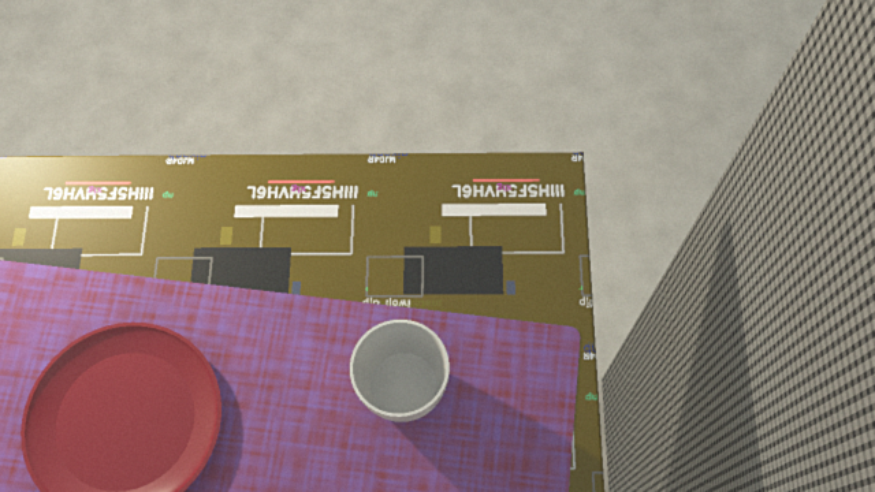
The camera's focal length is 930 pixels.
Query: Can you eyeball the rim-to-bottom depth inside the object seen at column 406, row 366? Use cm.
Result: 5.6
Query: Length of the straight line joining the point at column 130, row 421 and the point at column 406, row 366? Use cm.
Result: 22.0
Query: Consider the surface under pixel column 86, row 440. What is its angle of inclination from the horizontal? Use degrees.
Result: 0
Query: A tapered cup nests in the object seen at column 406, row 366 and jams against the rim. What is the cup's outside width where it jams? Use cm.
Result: 6.8
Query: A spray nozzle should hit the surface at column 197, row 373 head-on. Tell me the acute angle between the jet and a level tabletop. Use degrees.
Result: 68
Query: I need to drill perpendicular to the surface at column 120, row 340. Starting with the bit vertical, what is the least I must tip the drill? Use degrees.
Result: 21
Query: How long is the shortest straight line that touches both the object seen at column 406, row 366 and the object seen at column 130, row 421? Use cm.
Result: 11.0
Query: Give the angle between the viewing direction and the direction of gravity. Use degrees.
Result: 22
